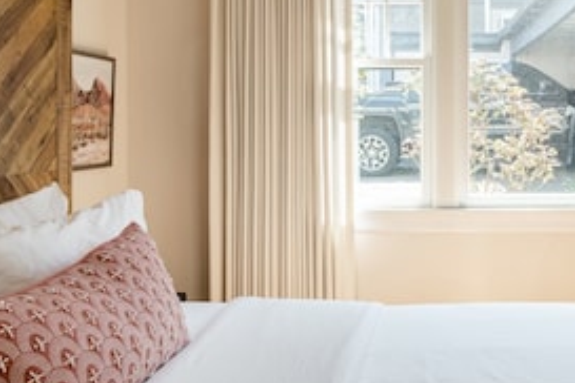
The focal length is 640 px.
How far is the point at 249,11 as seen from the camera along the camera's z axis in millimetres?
2868

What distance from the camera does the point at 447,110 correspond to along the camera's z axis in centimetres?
288

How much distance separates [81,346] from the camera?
1.26m

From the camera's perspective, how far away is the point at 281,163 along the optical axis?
2.92 meters

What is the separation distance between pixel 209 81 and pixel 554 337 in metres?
1.93

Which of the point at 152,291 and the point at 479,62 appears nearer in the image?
the point at 152,291

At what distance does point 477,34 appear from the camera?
9.41ft

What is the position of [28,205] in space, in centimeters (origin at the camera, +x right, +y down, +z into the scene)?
(-67, 3, 194)

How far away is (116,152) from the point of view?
302 cm

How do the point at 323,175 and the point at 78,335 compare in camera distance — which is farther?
the point at 323,175

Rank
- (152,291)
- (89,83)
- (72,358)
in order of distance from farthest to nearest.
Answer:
(89,83)
(152,291)
(72,358)

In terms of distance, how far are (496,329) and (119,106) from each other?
199cm

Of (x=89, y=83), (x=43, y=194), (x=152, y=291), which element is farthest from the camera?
(x=89, y=83)

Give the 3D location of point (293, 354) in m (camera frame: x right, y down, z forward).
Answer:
(0.03, 0.37, 1.55)

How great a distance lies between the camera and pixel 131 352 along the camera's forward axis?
54.3 inches

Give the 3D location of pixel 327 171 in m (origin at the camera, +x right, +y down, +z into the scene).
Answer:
(0.19, -0.09, 2.87)

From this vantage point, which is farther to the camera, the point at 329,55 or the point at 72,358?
the point at 329,55

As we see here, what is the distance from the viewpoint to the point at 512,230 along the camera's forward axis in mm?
2849

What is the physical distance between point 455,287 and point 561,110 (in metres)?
0.97

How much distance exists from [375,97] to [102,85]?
3.82 ft

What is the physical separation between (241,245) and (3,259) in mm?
1532

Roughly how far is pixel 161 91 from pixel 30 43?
964mm

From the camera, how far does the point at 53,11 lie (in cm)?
227
